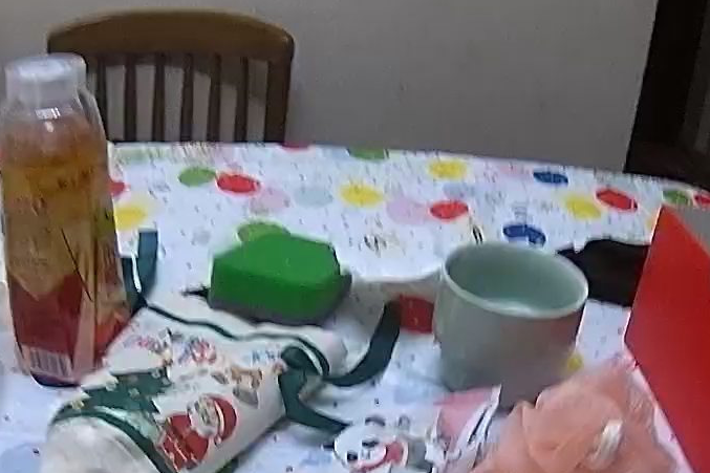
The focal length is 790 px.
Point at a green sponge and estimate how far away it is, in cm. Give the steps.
Position in the image: (274, 276)
Edge pixels: (215, 258), (342, 297)
Apparent span = √((342 - 215)² + (297 - 258)²) = 133 px
Actual span ≈ 8.1 cm
Distance = focal length × actual span / apparent span = 790 × 8.1 / 133 = 48.1 cm
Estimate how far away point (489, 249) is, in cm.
46.9
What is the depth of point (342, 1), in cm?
128.1
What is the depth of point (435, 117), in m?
1.438
